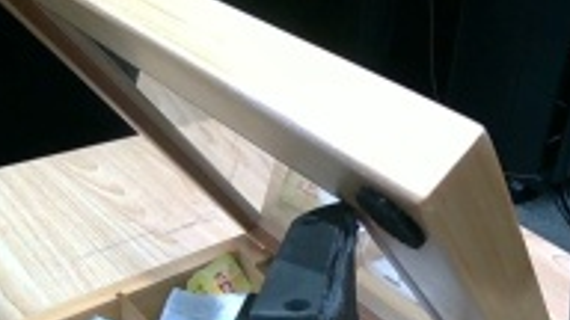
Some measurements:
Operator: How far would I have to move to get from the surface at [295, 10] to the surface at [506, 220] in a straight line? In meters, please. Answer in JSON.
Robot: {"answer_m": 1.39}
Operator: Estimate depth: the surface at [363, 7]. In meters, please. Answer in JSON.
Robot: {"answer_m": 1.48}
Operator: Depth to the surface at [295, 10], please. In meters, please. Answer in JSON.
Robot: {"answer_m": 1.44}
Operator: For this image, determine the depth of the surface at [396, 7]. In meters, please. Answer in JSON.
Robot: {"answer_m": 1.55}
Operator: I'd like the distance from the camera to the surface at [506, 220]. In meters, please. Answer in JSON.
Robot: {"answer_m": 0.09}
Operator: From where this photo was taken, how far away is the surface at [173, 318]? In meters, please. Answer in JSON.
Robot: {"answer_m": 0.33}
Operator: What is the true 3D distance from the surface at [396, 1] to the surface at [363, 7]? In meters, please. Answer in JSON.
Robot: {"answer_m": 0.11}
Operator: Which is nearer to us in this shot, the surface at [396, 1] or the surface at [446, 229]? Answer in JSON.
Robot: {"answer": "surface at [446, 229]"}
